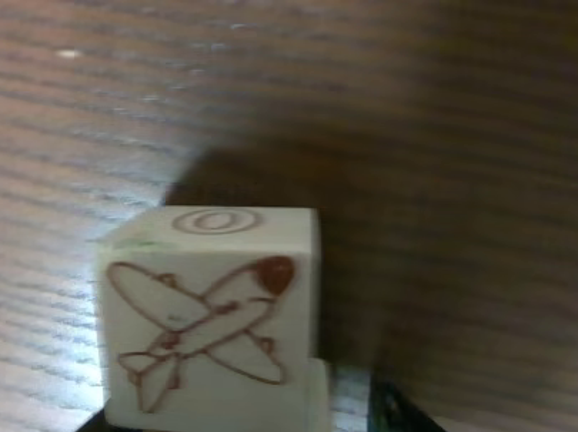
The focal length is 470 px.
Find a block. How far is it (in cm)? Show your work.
Location: (207, 268)
Edge pixels: (98, 315), (313, 325)
Apparent span = √((313 − 98)² + (325 − 315)²) = 215 px
True span ≈ 3.0 cm
Distance = focal length × true span / apparent span = 470 × 3.0 / 215 = 6.6 cm
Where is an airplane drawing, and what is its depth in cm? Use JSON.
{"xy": [207, 321], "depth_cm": 6.3}
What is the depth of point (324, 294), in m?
0.092
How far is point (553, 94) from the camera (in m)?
0.078
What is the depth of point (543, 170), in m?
0.081
